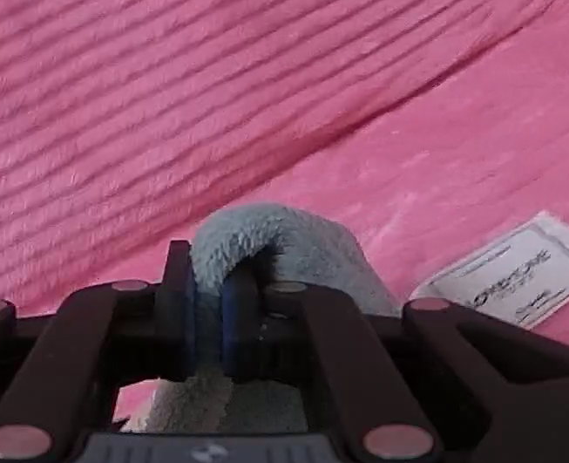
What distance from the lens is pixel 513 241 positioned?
1.049ft

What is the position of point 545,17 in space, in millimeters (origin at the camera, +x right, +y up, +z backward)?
(238, 180, -523)

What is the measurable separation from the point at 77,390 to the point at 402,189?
0.358 metres

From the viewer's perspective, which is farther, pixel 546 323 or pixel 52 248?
pixel 52 248

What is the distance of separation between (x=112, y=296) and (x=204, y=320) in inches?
0.73

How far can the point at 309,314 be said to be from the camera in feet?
0.306

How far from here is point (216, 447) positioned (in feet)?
0.199

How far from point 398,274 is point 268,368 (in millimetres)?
252

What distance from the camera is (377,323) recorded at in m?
0.098

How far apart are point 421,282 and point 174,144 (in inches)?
9.65

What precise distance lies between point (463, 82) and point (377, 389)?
465mm

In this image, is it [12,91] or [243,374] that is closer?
[243,374]

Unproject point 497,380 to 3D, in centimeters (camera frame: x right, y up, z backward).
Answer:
(2.5, -1.8, -7.1)

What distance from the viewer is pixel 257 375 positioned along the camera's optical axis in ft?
0.326

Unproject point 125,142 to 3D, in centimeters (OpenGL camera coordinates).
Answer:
(-12.3, 6.7, -48.6)

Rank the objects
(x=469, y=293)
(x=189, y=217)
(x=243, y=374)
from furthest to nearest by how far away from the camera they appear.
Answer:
(x=189, y=217) > (x=469, y=293) > (x=243, y=374)

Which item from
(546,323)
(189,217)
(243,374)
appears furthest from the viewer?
(189,217)

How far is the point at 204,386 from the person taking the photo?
108 mm

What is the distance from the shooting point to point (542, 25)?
51.4cm

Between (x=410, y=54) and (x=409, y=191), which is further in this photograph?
(x=410, y=54)

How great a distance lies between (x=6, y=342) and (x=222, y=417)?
1.65 inches

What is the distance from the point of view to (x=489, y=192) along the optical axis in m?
0.364

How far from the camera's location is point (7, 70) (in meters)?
0.456
